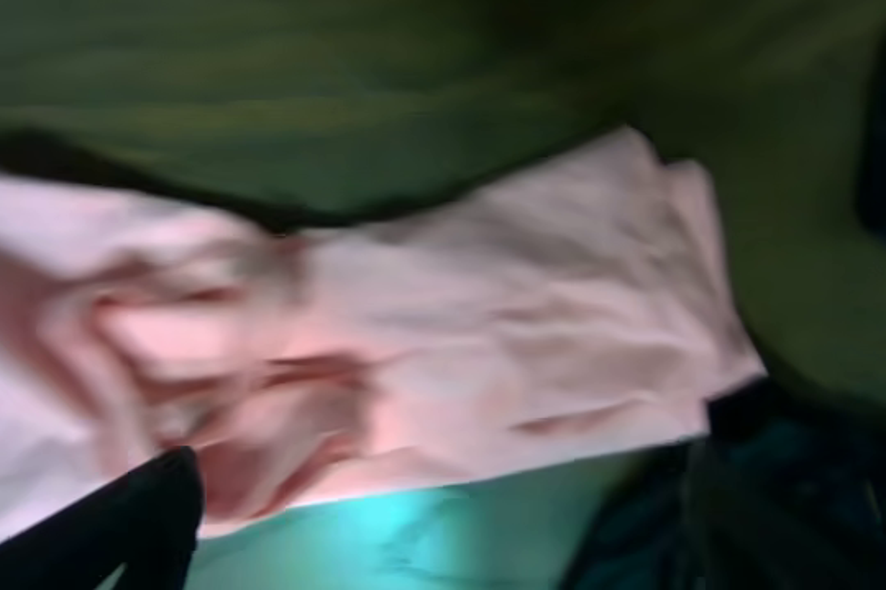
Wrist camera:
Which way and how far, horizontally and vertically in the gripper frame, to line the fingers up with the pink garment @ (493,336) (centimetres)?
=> Right: 2.4 centimetres, down: 4.7 centimetres.
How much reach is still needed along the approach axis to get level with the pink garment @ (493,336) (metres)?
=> Approx. 0.139 metres.
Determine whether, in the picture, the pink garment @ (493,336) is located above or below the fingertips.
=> Above.
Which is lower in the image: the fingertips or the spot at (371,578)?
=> The spot at (371,578).
